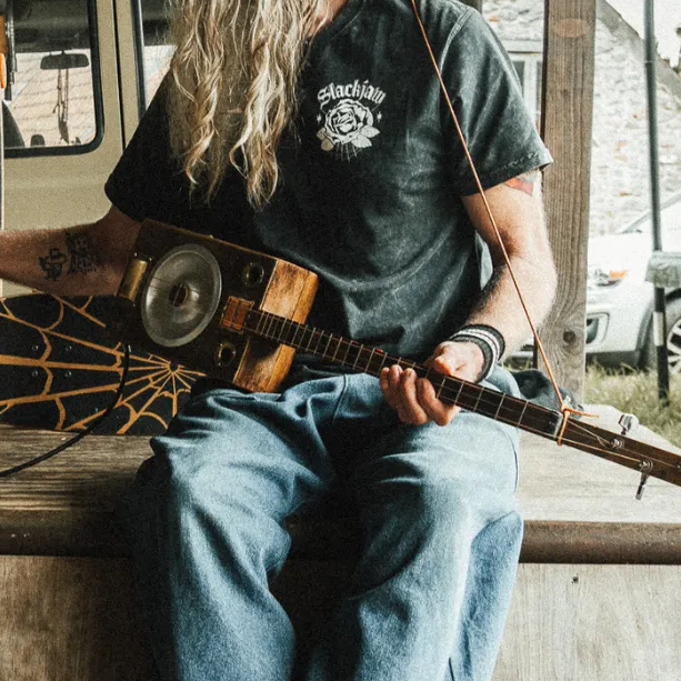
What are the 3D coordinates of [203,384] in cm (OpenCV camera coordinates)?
(-24, 8, 201)

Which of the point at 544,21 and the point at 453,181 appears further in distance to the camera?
the point at 544,21

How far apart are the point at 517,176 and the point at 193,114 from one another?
59 centimetres

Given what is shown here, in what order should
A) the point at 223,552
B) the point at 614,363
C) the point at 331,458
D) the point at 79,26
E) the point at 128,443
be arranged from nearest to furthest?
1. the point at 223,552
2. the point at 331,458
3. the point at 128,443
4. the point at 79,26
5. the point at 614,363

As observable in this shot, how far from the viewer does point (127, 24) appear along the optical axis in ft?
14.8

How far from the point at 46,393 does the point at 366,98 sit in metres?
1.04

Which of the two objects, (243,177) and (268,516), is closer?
(268,516)

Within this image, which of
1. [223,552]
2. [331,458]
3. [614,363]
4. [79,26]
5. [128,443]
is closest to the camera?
[223,552]

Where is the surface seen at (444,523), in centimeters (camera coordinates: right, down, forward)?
(14, 24, 154)

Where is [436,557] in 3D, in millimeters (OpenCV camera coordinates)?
(124, 280, 1517)

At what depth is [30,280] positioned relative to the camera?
2241mm

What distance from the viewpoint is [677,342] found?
7002 mm

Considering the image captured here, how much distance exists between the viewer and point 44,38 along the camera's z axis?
4.53 m

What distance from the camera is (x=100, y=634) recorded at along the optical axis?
5.76ft

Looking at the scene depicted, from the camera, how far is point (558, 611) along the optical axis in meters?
1.78

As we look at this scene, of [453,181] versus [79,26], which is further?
[79,26]

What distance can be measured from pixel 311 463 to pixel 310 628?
245mm

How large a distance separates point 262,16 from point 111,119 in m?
2.76

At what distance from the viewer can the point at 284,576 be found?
1.75 m

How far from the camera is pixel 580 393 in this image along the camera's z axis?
2.73m

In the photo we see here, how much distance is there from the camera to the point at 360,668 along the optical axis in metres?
1.46

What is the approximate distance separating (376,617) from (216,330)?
0.66 metres

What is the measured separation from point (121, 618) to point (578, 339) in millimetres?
1328
